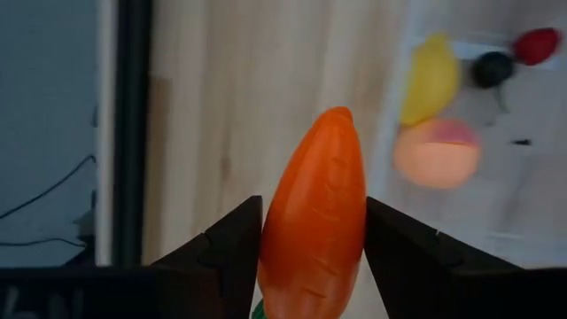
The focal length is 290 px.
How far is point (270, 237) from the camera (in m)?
0.089
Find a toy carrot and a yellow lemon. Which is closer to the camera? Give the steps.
Toy carrot: pixel (314, 227), depth ≈ 8.2 cm
Yellow lemon: pixel (434, 81), depth ≈ 17.1 cm
Depths: 8.2 < 17.1
Closer: toy carrot
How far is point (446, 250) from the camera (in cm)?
6.4
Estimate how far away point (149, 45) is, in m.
0.202
